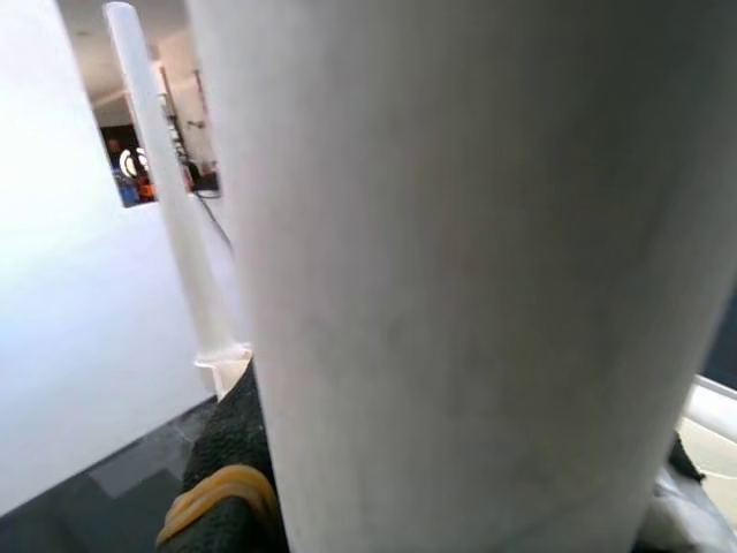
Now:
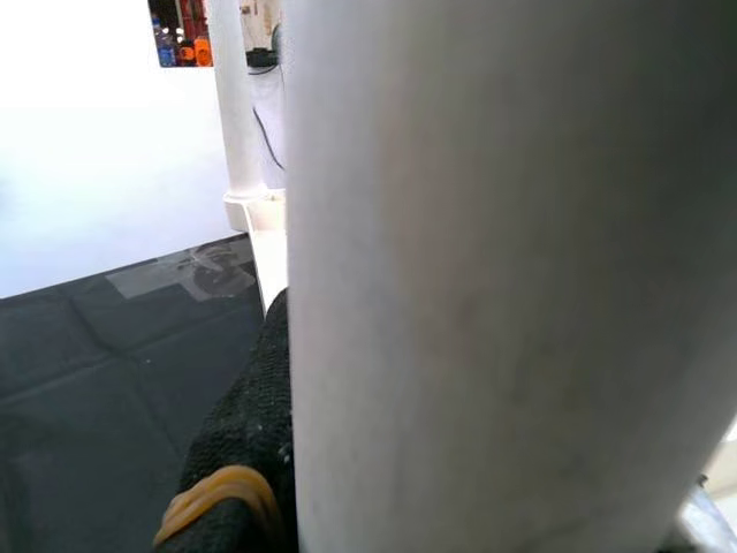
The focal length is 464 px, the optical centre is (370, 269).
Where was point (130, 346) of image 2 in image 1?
out of view
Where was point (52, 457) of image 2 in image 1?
out of view
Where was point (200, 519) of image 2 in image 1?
on the gripper
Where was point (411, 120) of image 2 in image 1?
out of view
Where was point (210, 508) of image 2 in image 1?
on the gripper
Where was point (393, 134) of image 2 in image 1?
out of view
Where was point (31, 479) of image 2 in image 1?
out of view
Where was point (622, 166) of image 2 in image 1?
out of view
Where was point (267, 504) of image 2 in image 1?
on the gripper
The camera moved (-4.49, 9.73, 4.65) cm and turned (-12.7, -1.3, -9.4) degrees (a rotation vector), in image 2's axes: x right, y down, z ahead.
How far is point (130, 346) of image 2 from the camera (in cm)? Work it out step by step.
Same point in image 1: out of view, so can't triangulate
Depth by eye ≈ 40.5 cm
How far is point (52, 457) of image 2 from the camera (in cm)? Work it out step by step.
Same point in image 1: out of view, so can't triangulate
Depth by eye ≈ 29.3 cm
